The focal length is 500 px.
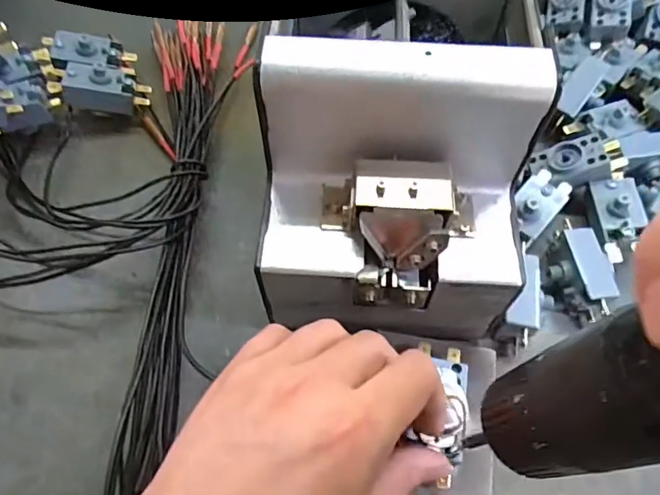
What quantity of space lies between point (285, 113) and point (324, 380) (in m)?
0.12

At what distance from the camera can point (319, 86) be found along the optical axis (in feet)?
0.73

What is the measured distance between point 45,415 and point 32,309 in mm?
69

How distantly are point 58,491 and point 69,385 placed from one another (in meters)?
0.06

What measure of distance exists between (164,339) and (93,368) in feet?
0.17

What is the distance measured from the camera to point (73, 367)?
0.29 metres

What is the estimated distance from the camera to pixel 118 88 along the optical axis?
1.214 ft

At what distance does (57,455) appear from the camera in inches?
10.57

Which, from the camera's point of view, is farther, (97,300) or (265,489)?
(97,300)

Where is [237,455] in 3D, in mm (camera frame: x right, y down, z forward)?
(-31, 71, 170)

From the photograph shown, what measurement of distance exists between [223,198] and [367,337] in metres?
0.18

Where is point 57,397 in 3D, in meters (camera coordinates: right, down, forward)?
(-0.156, 0.086, 0.284)

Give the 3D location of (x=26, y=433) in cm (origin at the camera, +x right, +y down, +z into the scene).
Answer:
(-16.6, 10.2, 27.3)

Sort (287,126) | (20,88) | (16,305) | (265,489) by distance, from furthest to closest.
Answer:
(20,88), (16,305), (287,126), (265,489)

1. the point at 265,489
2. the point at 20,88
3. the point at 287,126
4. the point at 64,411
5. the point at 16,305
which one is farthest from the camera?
the point at 20,88

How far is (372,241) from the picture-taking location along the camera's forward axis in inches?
9.14

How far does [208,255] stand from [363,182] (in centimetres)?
14.6

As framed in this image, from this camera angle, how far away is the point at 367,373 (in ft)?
0.64

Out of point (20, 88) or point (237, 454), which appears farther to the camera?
point (20, 88)

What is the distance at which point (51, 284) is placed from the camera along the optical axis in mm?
320

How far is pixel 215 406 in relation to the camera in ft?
0.62

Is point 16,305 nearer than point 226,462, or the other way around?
point 226,462

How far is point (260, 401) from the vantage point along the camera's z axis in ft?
0.60
